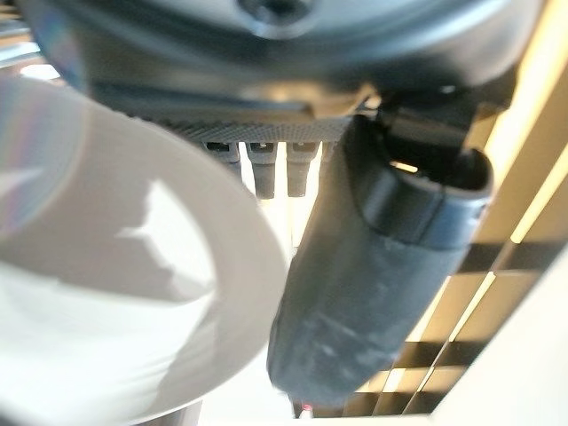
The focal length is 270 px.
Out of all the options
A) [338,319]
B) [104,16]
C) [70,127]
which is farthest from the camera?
[70,127]

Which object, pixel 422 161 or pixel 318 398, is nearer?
pixel 422 161

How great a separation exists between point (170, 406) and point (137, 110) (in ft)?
0.540

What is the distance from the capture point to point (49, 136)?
99 millimetres

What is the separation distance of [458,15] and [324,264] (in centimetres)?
5.2

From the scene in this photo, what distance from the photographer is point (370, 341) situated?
0.228 ft

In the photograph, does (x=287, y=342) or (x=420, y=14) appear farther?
(x=287, y=342)

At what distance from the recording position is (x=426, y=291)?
0.061 meters

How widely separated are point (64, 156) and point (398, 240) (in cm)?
12.5

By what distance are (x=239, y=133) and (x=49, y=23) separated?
4.2 cm

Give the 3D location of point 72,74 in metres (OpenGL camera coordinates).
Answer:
(-0.043, 0.028, -0.051)

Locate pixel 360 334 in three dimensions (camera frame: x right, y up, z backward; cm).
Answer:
(1.6, -2.8, -6.9)

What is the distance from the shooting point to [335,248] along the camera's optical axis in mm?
62

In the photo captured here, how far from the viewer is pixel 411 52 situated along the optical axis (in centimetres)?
4.6

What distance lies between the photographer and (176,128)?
8.4cm

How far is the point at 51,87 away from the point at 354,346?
0.407 feet

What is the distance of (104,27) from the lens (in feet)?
0.138

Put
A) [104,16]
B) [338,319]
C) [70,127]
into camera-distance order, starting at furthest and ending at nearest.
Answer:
[70,127], [338,319], [104,16]

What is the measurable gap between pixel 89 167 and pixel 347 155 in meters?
0.108

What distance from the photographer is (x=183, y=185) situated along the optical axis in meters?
0.111

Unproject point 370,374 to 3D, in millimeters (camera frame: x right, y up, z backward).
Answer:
(20, -41, -75)

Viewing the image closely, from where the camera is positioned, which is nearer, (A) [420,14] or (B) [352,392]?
(A) [420,14]

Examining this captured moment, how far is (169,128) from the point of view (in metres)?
0.085
